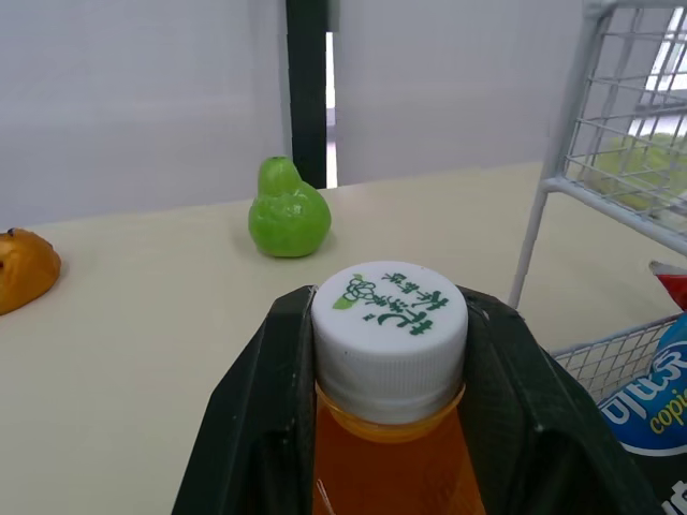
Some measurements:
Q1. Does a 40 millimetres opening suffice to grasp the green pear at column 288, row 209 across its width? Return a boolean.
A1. False

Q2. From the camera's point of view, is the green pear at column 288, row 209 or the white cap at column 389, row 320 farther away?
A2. The green pear

